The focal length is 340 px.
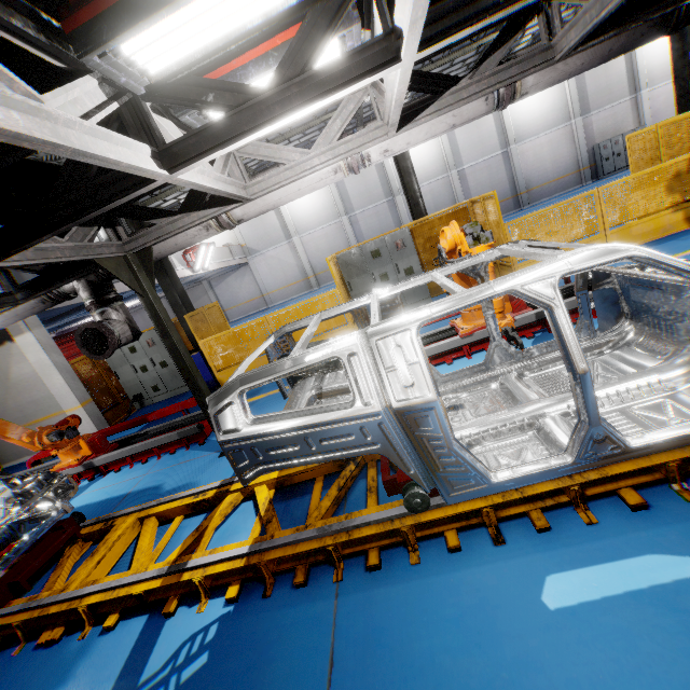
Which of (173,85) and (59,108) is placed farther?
(173,85)

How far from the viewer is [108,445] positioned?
7.17 meters

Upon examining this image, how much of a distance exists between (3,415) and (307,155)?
39.0 feet

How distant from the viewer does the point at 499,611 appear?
85.3 inches

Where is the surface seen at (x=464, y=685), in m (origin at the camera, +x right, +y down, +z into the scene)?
(0.66, 1.88, 1.91)

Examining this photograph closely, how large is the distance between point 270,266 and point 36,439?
21.4 meters

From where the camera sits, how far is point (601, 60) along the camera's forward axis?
4.12 metres

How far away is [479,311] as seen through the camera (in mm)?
5504

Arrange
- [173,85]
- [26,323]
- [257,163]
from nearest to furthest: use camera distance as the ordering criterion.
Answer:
[173,85], [26,323], [257,163]

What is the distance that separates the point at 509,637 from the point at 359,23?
420cm

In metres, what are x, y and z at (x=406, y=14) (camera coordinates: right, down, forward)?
(0.37, -1.98, 2.06)

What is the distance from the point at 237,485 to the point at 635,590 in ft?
12.4

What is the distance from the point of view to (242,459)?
95.9 inches

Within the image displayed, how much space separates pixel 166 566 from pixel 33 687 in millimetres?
1280

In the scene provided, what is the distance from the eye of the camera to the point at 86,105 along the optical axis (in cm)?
210

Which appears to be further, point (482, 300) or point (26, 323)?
point (26, 323)

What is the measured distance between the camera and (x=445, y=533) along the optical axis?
2742mm

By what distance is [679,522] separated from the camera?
2.25 m

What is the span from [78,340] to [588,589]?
21.3ft

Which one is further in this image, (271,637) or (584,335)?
(584,335)

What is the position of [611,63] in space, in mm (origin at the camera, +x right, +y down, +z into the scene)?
(16436, -17365, 21250)

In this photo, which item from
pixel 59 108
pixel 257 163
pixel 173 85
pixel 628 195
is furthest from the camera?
pixel 257 163

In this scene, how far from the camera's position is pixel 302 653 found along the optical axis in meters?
2.38
